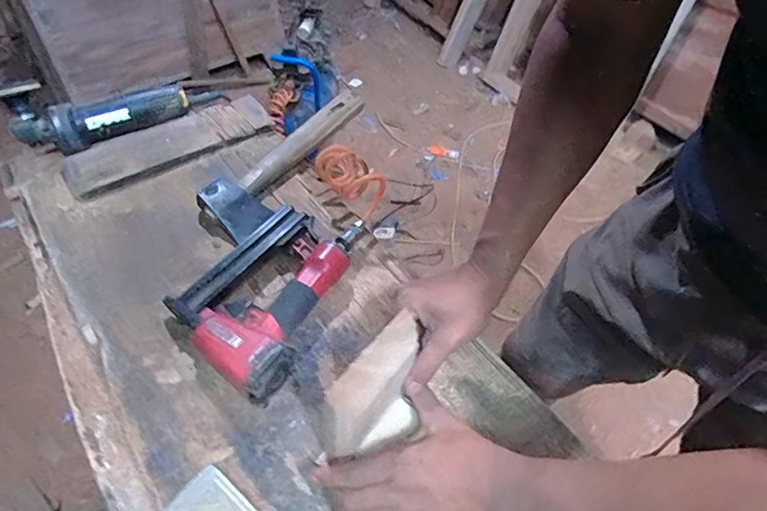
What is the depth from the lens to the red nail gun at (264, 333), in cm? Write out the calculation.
Edges: (366, 220), (217, 371)
Actual span parallel to the image plane ~ 25.3 cm
Span in the image = sqrt((366 - 217)**2 + (371 - 220)**2) = 212 px
Focal length ~ 490 px
Depth = focal length * actual span / span in the image = 490 * 25.3 / 212 = 58.5 cm
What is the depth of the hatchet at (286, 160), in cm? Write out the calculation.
Edges: (203, 227), (360, 92)
Actual span parallel to the image plane ~ 31.8 cm
Span in the image = sqrt((360 - 203)**2 + (227 - 92)**2) = 207 px
Depth = focal length * actual span / span in the image = 490 * 31.8 / 207 = 75.3 cm
